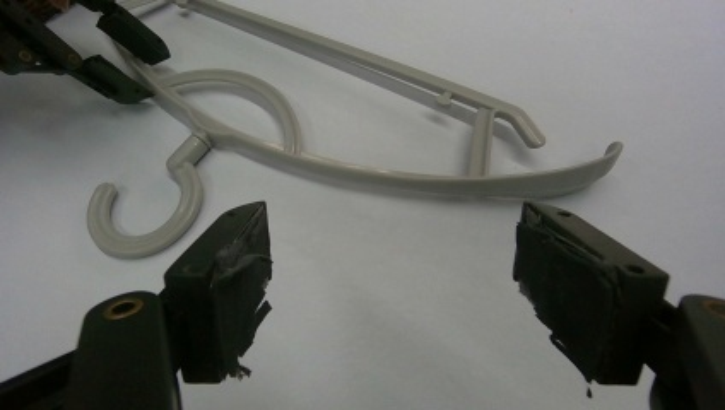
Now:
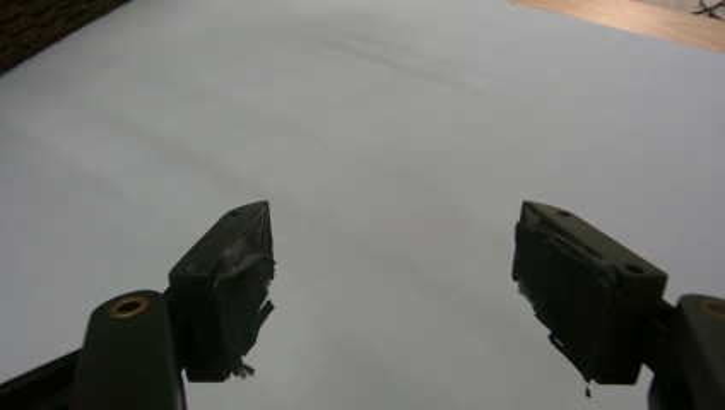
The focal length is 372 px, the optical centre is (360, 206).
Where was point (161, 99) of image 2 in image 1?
[212, 50]
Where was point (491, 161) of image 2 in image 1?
[582, 139]
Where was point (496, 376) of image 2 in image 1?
[581, 391]
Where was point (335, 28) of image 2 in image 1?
out of view
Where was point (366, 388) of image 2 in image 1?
[430, 388]
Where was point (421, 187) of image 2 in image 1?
[498, 164]
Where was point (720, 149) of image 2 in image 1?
out of view
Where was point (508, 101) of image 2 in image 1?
[606, 69]
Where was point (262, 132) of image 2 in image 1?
[320, 91]
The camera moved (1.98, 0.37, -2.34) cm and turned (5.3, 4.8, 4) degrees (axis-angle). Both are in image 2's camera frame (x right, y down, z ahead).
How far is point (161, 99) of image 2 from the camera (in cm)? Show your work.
Match in image 1: (212, 50)
Lens distortion: small
With the camera's turn undone = (212, 50) rotated by (-5.3, -4.8, -4) degrees = (171, 96)
Shift in x = 171 - 161 = 10 px
Pixels from centre = 171 - 360 = -189 px
Depth = (focal length * move right - pixels from centre * move ahead) / shift = (372 * 1.98 - (-189) * (-2.34)) / 10 = (736.56 - 442.26) / 10 = 294.3 / 10 = 29.4 cm
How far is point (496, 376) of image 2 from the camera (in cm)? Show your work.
Match in image 1: (581, 391)
Lens distortion: small
With the camera's turn undone = (581, 391) rotated by (-5.3, -4.8, -4) degrees = (564, 411)
Shift in x = 564 - 496 = 68 px
Pixels from centre = 564 - 360 = 204 px
Depth = (focal length * move right - pixels from centre * move ahead) / shift = (372 * 1.98 - 204 * (-2.34)) / 68 = (736.56 - (-477.36)) / 68 = 1213.92 / 68 = 17.9 cm
